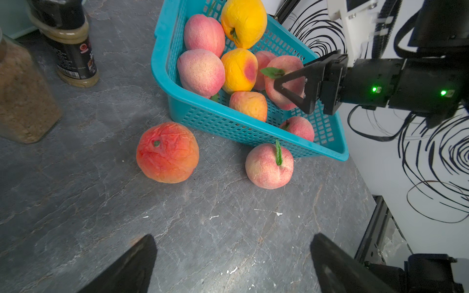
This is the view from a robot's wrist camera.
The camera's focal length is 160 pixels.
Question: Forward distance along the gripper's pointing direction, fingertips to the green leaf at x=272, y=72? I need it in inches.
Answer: Around 9.8 inches

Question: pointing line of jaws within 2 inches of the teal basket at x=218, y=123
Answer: Yes

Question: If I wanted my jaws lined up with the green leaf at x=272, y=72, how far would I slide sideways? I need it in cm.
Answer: Right 7.0 centimetres

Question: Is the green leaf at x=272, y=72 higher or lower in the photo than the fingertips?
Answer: Higher

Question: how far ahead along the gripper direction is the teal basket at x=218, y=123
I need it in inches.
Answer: Around 6.5 inches

